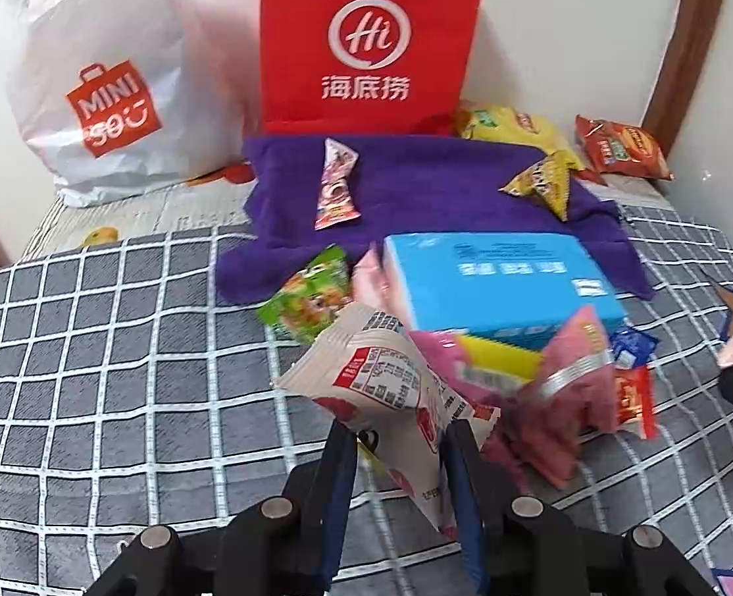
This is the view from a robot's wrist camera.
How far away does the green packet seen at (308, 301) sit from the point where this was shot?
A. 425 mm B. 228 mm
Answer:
B
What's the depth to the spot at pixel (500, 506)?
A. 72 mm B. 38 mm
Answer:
A
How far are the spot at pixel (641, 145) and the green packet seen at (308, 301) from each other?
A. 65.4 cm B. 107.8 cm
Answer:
A
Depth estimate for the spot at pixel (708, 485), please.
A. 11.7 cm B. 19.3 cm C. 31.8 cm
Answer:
B
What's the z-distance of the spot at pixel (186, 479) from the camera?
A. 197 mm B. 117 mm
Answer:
A
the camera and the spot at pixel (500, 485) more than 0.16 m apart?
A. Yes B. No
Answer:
B
